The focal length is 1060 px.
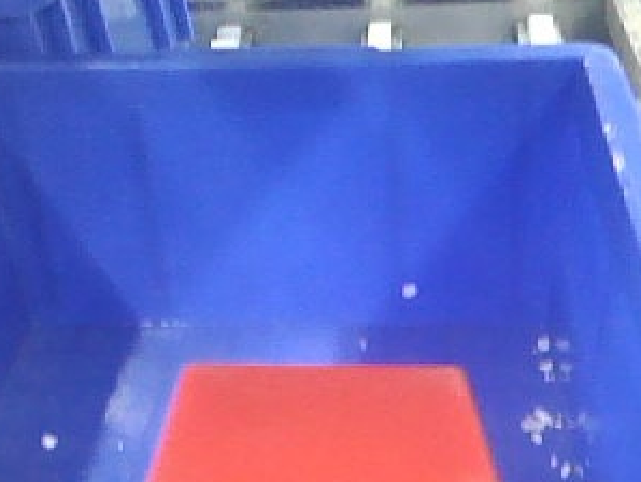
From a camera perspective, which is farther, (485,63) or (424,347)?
(424,347)

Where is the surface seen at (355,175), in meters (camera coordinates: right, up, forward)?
(0.018, 0.034, 0.557)

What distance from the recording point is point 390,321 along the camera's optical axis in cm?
60.4

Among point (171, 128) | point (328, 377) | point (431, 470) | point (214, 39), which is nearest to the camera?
point (431, 470)

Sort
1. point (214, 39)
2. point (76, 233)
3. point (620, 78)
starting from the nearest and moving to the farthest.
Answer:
1. point (620, 78)
2. point (76, 233)
3. point (214, 39)

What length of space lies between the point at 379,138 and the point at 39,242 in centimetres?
20.0

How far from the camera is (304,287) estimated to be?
597mm

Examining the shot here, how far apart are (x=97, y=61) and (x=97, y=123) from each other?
3.3 cm

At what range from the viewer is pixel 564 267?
0.544 meters

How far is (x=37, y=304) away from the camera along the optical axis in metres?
0.615

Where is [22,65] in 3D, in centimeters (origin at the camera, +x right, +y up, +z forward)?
(-15.1, 8.9, 54.2)

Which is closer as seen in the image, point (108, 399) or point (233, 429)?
point (233, 429)

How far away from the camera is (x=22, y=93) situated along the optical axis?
547 millimetres

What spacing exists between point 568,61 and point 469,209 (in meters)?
0.094

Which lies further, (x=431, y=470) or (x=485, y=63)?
(x=485, y=63)

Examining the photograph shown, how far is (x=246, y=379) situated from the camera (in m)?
0.136

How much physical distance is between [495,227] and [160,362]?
0.651 feet

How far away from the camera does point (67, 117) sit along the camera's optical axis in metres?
0.552

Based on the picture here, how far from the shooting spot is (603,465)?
0.471 meters

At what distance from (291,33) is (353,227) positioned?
0.438 meters

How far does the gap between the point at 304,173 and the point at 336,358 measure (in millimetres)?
104

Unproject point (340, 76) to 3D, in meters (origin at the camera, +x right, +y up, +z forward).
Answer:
(0.010, 0.081, 0.528)

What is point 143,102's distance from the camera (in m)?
0.545
